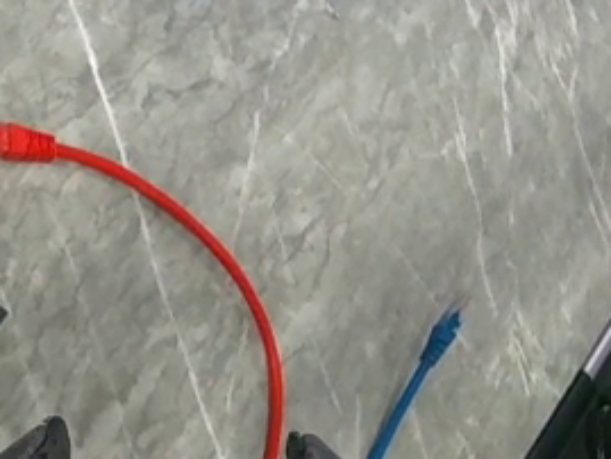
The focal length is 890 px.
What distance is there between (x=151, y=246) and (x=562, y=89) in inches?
13.71

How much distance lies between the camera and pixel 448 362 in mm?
514

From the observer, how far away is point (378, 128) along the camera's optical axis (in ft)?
1.675

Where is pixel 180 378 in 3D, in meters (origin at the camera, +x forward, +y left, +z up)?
(0.398, 0.057, -0.068)

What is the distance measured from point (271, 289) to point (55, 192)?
12.0 centimetres

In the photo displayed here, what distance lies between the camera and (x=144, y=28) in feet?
1.385

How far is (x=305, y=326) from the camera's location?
0.451 meters

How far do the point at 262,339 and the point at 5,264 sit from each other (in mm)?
133

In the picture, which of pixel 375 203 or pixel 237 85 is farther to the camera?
pixel 375 203

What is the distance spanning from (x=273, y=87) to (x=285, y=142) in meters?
0.028

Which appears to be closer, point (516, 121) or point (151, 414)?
point (151, 414)

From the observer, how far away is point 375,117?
51.1 centimetres

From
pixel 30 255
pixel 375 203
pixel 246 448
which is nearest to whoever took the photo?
pixel 30 255

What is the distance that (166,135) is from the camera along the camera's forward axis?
419mm

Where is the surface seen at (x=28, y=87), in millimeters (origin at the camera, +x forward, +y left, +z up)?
(378, 118, 60)

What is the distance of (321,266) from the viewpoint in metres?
0.465

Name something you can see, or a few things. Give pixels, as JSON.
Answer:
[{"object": "red cable", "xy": [260, 312]}]

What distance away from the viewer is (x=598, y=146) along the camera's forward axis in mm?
648
